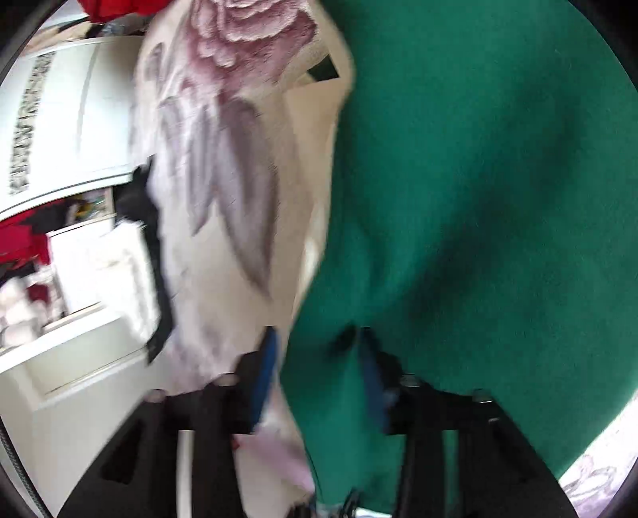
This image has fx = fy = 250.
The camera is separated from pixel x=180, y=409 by 0.06 metres.
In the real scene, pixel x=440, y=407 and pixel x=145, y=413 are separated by 0.08 metres, point to point.
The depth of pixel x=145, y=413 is 0.05 metres.
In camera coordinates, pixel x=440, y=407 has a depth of 0.05 metres.
